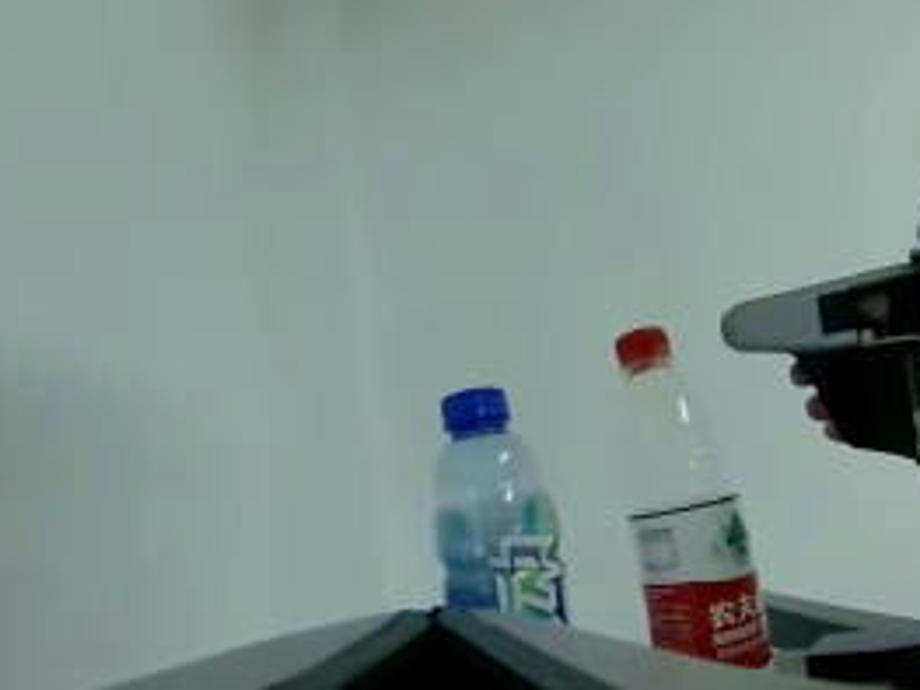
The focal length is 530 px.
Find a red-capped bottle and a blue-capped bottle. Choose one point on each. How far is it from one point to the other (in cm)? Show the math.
Red-capped bottle: at (687, 541), depth ≈ 23.6 cm
Blue-capped bottle: at (498, 520), depth ≈ 25.8 cm
Difference across the image ≈ 9.3 cm
Depth difference = 25.8 - 23.6 = 2.2 cm
Straight-line distance = √(difference across the image² + depth difference²) = √(9.3² + 2.2²) = 9.6 cm
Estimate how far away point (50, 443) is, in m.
0.340
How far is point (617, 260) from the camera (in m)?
0.750
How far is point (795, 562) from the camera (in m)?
0.588
